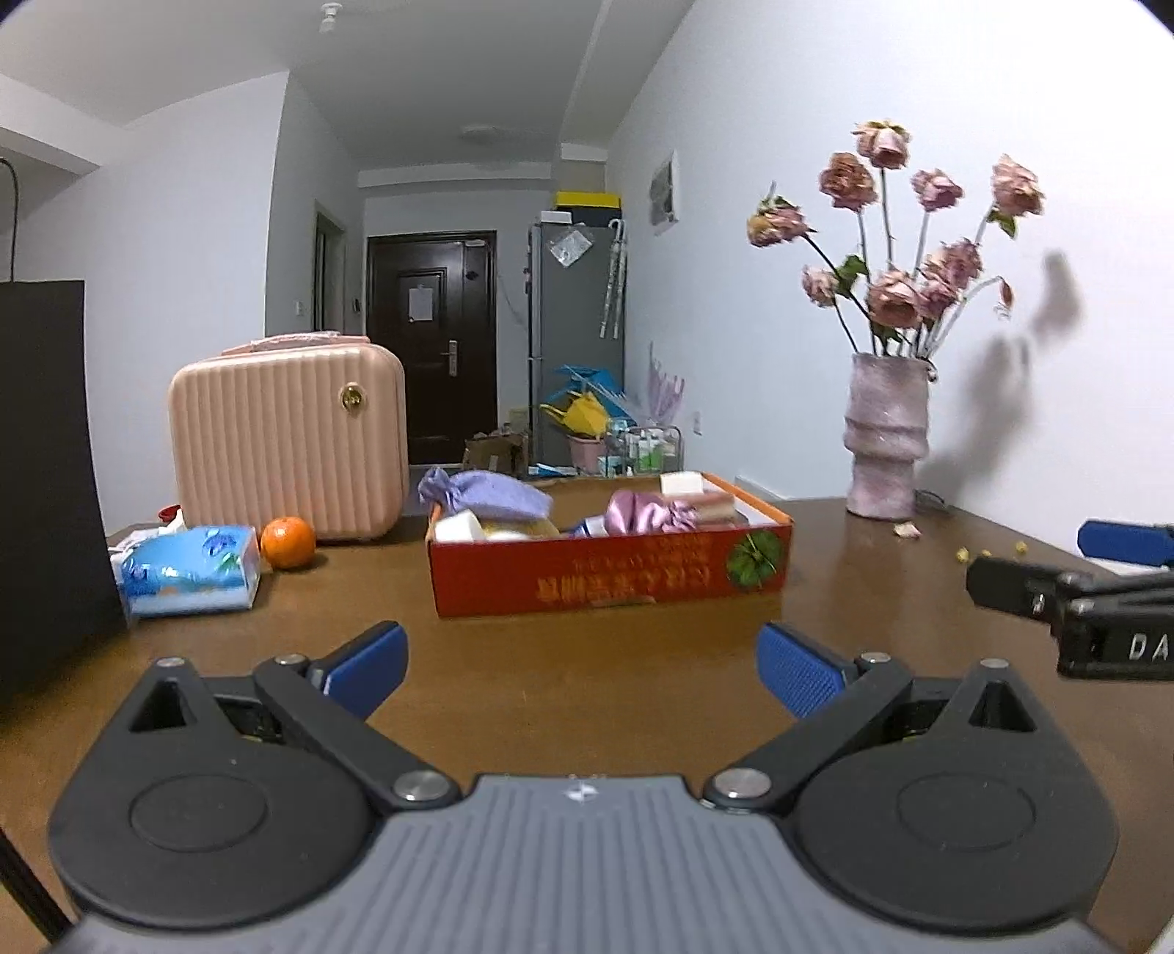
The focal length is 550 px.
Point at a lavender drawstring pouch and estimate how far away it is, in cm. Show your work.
Position in the image: (491, 494)
Opposite edges: (419, 487), (552, 502)
Size in the image = sqrt((552 - 419)^2 + (502 - 487)^2) = 134 px
True size: about 13.4 cm
Depth = focal length * true size / size in the image = 550 * 13.4 / 134 = 55.0 cm
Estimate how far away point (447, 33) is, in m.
2.01
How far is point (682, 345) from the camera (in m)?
2.24
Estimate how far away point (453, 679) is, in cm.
36.3
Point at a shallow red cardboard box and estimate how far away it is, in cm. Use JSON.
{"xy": [727, 561], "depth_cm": 48.2}
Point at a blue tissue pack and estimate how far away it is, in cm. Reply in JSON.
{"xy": [205, 568], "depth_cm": 41.4}
